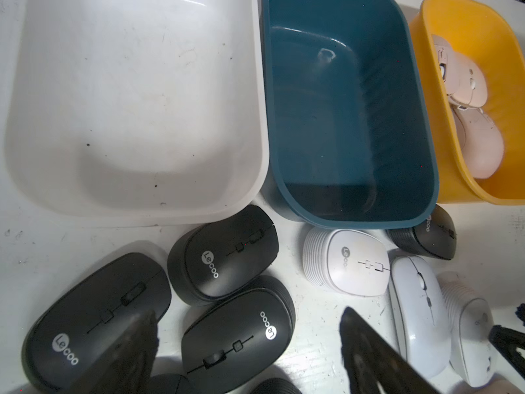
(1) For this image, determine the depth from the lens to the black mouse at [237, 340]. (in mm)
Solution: 167 millimeters.
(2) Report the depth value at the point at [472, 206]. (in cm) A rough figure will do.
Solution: 32 centimeters.
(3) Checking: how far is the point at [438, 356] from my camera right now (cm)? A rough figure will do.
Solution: 24 centimeters.
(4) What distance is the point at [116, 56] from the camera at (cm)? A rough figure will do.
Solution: 20 centimeters.
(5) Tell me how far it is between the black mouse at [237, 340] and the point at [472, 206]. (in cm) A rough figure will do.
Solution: 35 centimeters.
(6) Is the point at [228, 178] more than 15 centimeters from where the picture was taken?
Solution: Yes.
